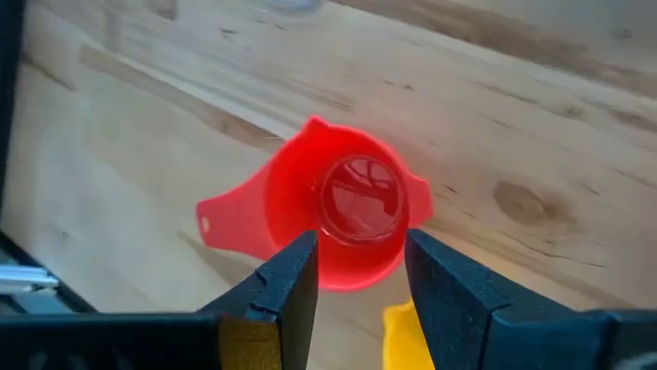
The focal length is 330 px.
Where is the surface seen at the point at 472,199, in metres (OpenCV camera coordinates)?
(0.075, 0.007, 0.180)

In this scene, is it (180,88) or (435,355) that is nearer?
(435,355)

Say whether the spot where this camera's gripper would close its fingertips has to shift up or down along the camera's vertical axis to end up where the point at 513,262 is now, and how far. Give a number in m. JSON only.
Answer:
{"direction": "down", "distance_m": 0.022}

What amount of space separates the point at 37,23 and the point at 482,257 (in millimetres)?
420

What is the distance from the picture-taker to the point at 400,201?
189mm

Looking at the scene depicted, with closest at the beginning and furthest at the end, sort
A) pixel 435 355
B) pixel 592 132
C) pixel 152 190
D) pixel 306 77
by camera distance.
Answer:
pixel 435 355
pixel 592 132
pixel 306 77
pixel 152 190

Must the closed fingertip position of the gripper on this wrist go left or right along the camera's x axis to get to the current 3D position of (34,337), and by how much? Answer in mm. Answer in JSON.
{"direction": "left", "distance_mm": 42}

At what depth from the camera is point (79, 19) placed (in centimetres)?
28.2

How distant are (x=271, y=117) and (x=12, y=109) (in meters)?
0.30

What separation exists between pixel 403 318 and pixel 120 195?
0.846 feet

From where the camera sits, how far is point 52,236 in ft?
1.09

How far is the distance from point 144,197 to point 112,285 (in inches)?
3.87

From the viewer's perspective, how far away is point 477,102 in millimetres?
174

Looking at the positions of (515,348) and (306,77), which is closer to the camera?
(515,348)

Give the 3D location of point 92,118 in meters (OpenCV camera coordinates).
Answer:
(-0.213, -0.060, 0.290)

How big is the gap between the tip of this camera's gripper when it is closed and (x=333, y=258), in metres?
0.08

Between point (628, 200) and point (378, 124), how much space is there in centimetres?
12.7

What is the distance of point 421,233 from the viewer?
0.10 metres

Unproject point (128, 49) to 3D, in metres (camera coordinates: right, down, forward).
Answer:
(-0.166, -0.110, 0.264)

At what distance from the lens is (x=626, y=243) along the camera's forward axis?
0.16 meters

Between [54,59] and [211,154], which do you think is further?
[54,59]

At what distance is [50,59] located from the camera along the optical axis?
30.2cm

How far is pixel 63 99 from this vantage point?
302mm

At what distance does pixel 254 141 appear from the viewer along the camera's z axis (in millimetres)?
229

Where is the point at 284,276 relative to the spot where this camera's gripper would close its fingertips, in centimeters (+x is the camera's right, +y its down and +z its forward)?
(-2.1, 0.1, -3.9)

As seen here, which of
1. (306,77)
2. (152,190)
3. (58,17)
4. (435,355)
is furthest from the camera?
(58,17)

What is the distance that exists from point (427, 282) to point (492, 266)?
11.4 cm
